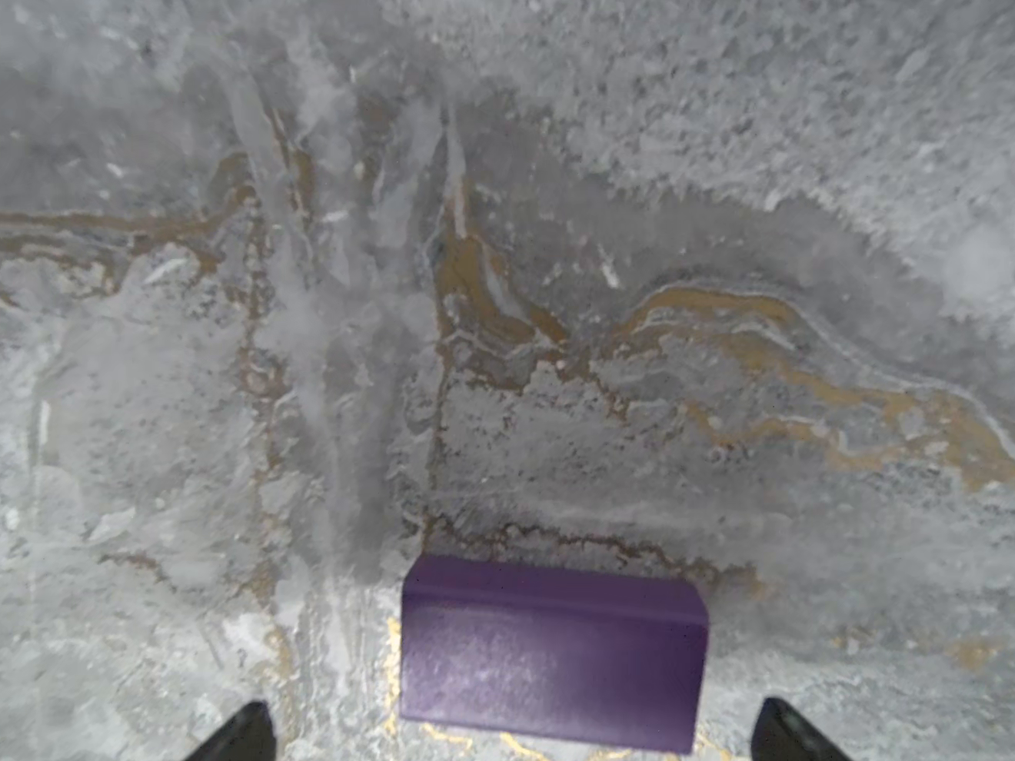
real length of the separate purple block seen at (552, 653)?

roughly 60 millimetres

